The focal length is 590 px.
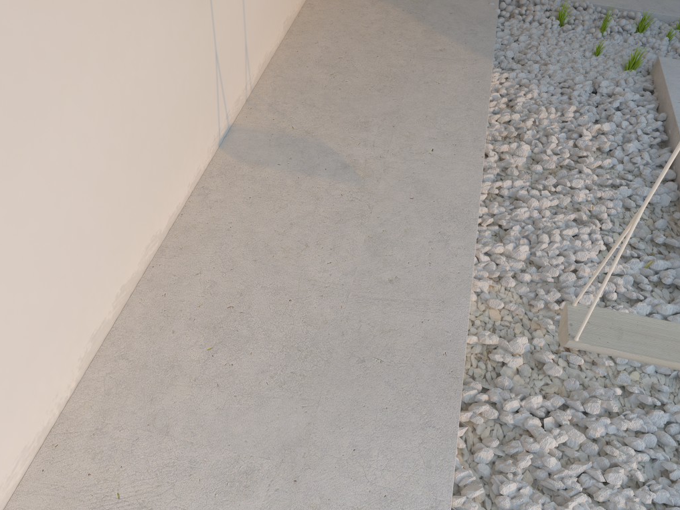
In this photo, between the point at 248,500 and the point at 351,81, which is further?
the point at 351,81

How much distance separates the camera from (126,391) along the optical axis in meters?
1.64

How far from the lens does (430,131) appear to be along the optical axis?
266cm

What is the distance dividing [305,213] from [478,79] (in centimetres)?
133

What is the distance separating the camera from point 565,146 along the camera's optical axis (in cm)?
269

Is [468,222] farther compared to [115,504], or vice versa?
[468,222]

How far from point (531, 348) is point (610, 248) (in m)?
0.64

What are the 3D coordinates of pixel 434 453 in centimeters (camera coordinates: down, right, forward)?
(54, 26, 157)

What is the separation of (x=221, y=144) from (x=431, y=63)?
4.03 ft

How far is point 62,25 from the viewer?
1.35m

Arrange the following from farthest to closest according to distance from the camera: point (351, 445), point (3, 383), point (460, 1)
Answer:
point (460, 1) > point (351, 445) > point (3, 383)

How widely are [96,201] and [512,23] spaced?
2792 mm

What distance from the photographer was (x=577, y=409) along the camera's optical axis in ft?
5.66

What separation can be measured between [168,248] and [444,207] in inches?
40.8

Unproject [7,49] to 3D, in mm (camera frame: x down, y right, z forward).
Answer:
(-396, -645, 1186)

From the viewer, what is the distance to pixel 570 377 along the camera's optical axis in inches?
72.4

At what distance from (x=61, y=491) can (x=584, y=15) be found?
140 inches

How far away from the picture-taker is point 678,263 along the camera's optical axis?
218 centimetres

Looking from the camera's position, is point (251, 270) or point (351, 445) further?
point (251, 270)

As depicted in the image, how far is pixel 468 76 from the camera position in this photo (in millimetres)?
3019

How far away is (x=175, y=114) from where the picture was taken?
2.01 meters

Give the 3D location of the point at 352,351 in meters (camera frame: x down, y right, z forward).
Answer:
(0.30, 0.04, 1.79)

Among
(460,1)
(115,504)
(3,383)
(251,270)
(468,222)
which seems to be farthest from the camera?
(460,1)
